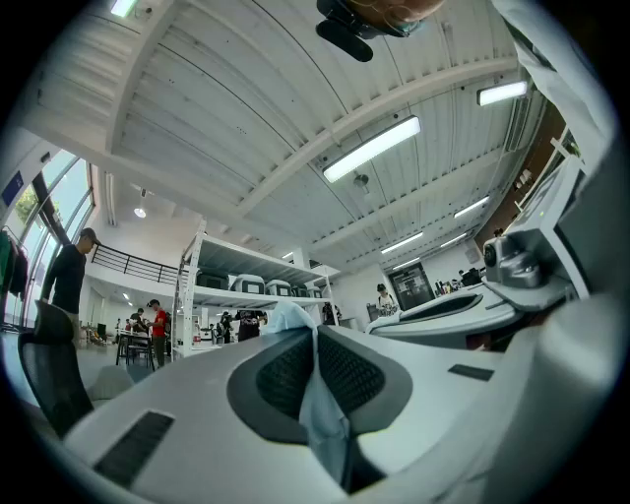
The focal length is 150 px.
range to the spot at x=358, y=245	416 centimeters
deeper object, the spot at x=440, y=157 vs the spot at x=189, y=174	The spot at x=440, y=157
d_depth(the spot at x=399, y=174, the spot at x=264, y=162)	50 centimeters
3D distance between the spot at x=189, y=174 and the spot at x=440, y=157	375 centimeters
the spot at x=356, y=225 depth from viewpoint	304 centimeters
the spot at x=387, y=204 distance from lens	274 centimeters
the spot at x=358, y=245 → the spot at x=387, y=204 length	164 centimeters
